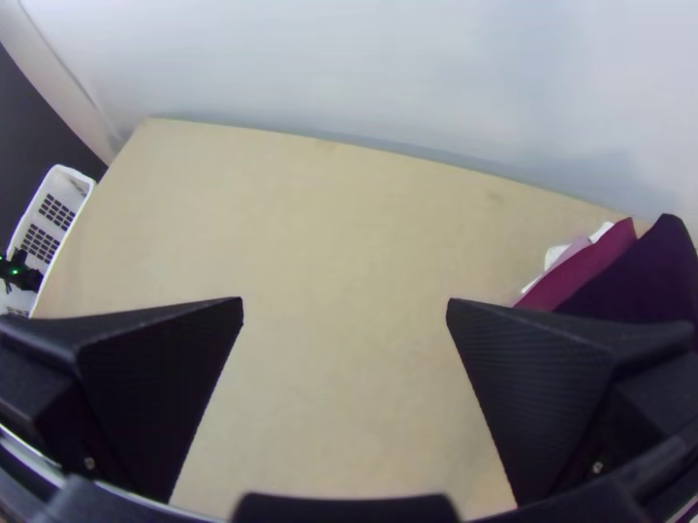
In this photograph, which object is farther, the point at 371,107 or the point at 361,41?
the point at 371,107

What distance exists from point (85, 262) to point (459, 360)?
76.2cm

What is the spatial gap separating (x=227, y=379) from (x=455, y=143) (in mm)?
515

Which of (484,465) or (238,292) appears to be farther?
(238,292)

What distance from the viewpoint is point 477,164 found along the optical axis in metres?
0.53

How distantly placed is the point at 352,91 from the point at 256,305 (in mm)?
369

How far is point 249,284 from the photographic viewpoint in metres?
0.49

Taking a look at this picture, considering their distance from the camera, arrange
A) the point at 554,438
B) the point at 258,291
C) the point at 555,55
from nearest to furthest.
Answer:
the point at 554,438 < the point at 555,55 < the point at 258,291

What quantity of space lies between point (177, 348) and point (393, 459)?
38.3 cm

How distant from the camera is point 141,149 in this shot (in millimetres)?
689

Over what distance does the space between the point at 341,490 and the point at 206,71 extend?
753 mm

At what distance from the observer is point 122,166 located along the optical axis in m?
0.68

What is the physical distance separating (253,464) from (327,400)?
0.476ft

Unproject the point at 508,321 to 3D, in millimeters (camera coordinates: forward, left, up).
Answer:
(74, -39, -15)

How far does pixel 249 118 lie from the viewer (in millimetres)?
648

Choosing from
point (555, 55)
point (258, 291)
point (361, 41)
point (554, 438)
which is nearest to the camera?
point (554, 438)

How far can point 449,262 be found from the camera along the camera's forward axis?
448 mm

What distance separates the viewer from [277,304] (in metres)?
0.47

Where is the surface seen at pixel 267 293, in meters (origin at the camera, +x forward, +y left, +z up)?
(0.479, 0.120, -0.049)

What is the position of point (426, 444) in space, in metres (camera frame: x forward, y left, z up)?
(0.363, -0.094, -0.230)

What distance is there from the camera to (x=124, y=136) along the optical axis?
3.146 ft

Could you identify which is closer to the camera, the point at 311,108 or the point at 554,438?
the point at 554,438

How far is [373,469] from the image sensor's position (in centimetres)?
36.1
